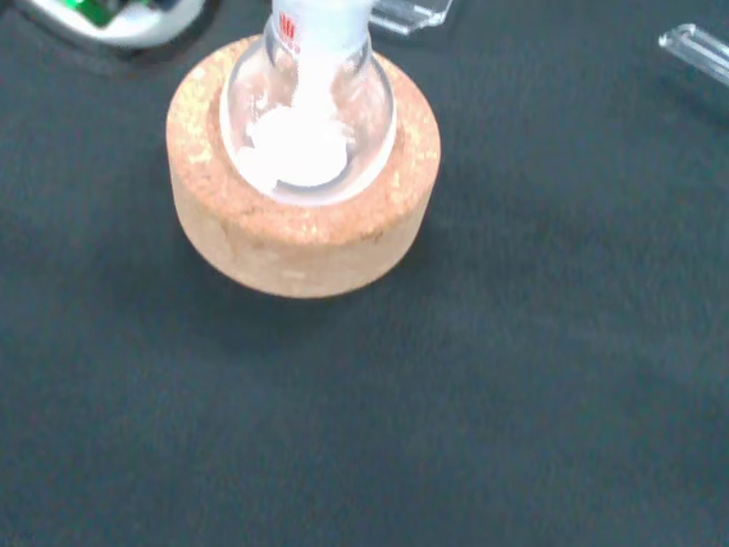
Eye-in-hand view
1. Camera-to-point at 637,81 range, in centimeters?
29.5 cm
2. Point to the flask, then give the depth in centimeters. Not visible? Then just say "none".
305,113, 20.5 cm
